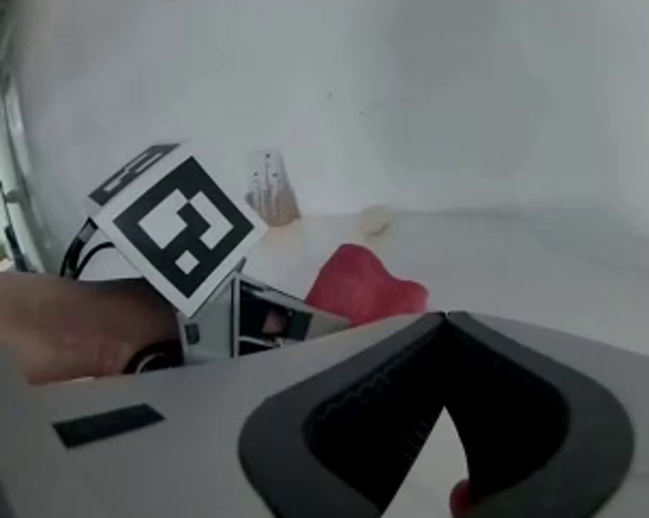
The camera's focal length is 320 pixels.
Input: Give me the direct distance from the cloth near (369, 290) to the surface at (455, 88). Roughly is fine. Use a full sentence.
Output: Taking depth into account, the cloth near (369, 290) and the surface at (455, 88) are 29 centimetres apart.
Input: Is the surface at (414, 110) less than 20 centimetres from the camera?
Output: no
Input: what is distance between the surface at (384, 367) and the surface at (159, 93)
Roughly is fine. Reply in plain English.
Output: Straight-line distance, the surface at (384, 367) to the surface at (159, 93): 90 centimetres.
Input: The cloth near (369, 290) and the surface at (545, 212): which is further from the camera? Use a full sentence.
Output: In terms of distance to the camera, between the cloth near (369, 290) and the surface at (545, 212) the larger belongs to the surface at (545, 212).
